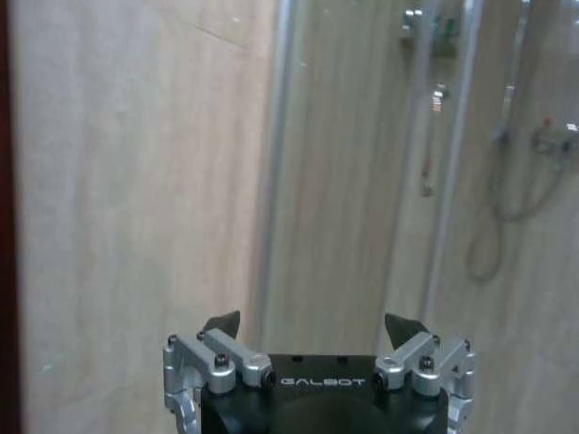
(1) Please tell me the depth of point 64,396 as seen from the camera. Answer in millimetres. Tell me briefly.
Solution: From the viewpoint of this photo, point 64,396 is 590 millimetres away.
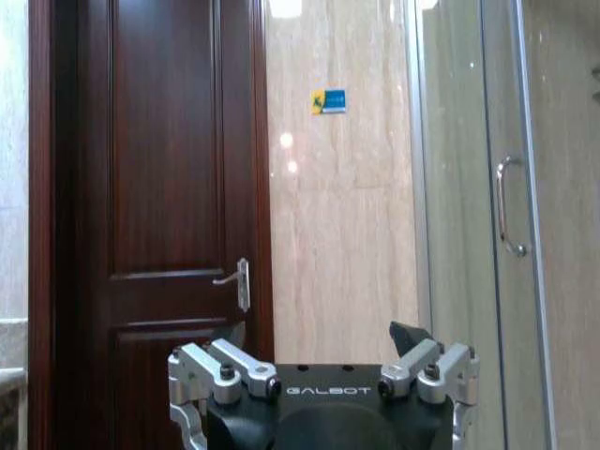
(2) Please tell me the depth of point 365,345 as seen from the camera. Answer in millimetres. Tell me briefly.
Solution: From the viewpoint of this photo, point 365,345 is 1055 millimetres away.
